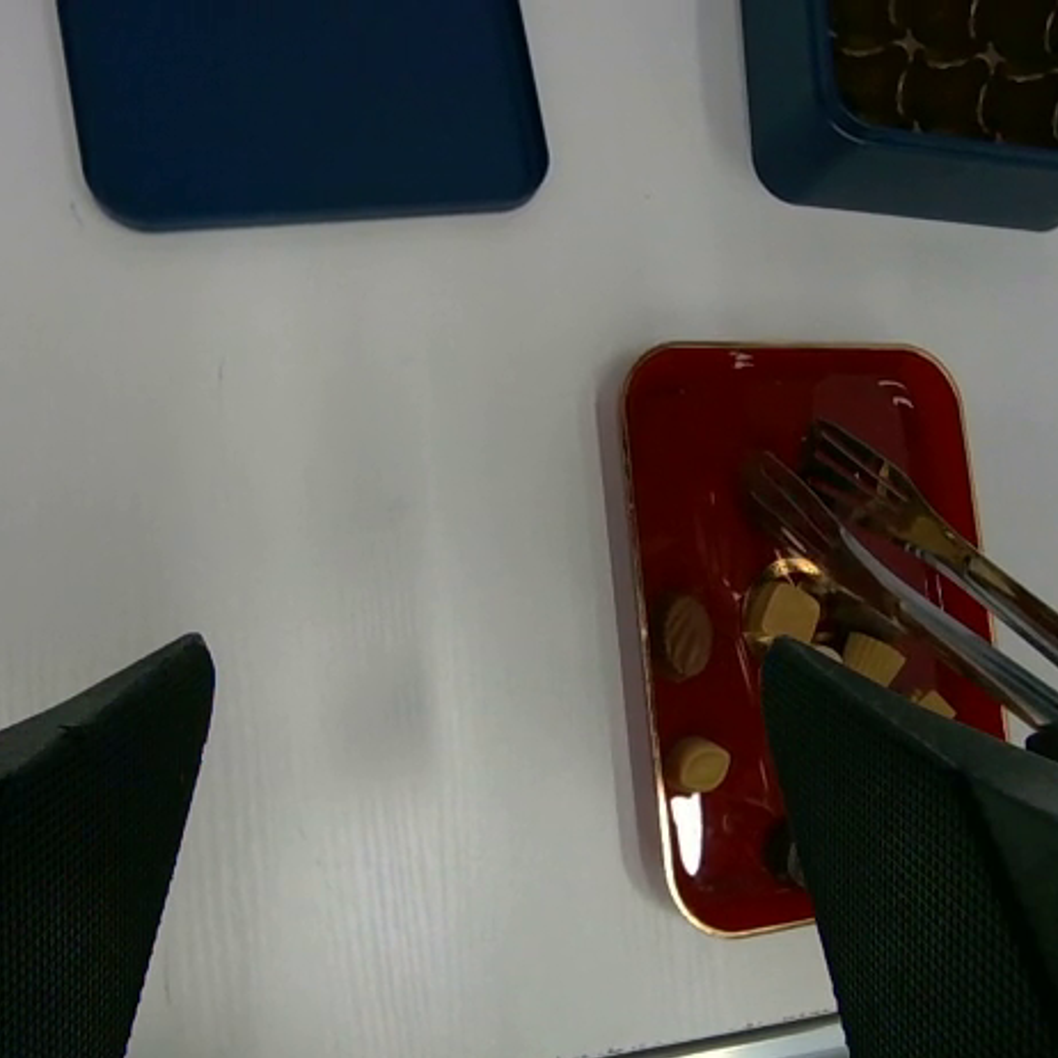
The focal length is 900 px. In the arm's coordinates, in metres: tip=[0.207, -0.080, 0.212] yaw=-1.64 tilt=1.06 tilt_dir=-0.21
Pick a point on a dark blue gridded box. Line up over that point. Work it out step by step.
Dark blue gridded box: pixel (985, 113)
Going straight down, the gripper lands at: (366, 687)
Error right in the picture ≈ 0.266 m
Error up in the picture ≈ 0.254 m
Picture right, in the arm's axes = (cos(yaw), sin(yaw)) = (cos(-1.64), sin(-1.64)) = (-0.069, -0.998)
Picture up, in the arm's axes = (-sin(yaw), cos(yaw)) = (0.998, -0.069)
Move = error right × picture right + error up × picture up = 0.266 × (-0.069, -0.998) + 0.254 × (0.998, -0.069) = (0.235, -0.283) m
Target = tip + move = (0.207, -0.080) + (0.235, -0.283) = (0.442, -0.363) m
Length of the move = √(0.235² + (-0.283)²) = 0.368 m
Lined up already (within 0.02 m)? 0.368 ≥ 0.02, so no
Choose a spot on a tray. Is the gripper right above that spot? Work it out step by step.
Tray: pixel (704, 406)
Going straight down, the gripper lands at: (366, 687)
Error right in the picture ≈ 0.143 m
Error up in the picture ≈ 0.121 m
Picture right, in the arm's axes = (cos(yaw), sin(yaw)) = (cos(-1.64), sin(-1.64)) = (-0.069, -0.998)
Picture up, in the arm's axes = (-sin(yaw), cos(yaw)) = (0.998, -0.069)
Move = error right × picture right + error up × picture up = 0.143 × (-0.069, -0.998) + 0.121 × (0.998, -0.069) = (0.111, -0.151) m
Target = tip + move = (0.207, -0.080) + (0.111, -0.151) = (0.318, -0.231) m
Length of the move = √(0.111² + (-0.151)²) = 0.187 m
Lined up (within 0.02 m)? 0.187 ≥ 0.02, so no
